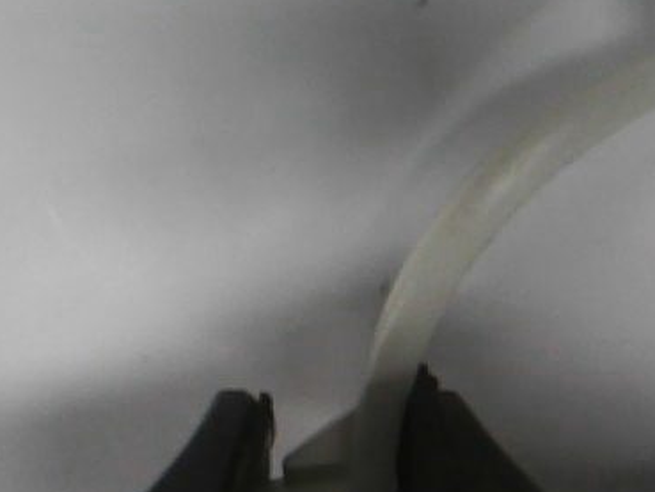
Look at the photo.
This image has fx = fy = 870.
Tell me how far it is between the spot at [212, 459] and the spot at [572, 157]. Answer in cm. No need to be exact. 6 cm or so.
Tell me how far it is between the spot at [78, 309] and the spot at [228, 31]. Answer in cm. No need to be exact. 5 cm or so.
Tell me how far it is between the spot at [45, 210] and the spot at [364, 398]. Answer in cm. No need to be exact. 6 cm or so.
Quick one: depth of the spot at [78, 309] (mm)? I'd estimate 145 mm.
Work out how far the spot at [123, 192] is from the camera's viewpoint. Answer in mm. Its depth is about 143 mm.
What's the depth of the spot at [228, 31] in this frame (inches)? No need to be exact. 6 in.
